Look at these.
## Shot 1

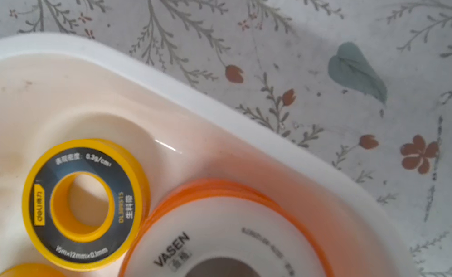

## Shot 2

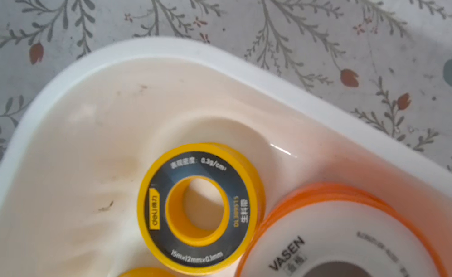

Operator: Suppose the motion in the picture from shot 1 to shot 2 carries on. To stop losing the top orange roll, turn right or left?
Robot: Right
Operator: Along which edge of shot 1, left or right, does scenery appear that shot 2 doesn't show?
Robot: Right
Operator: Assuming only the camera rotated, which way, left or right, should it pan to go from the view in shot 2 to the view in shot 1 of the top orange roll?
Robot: Right
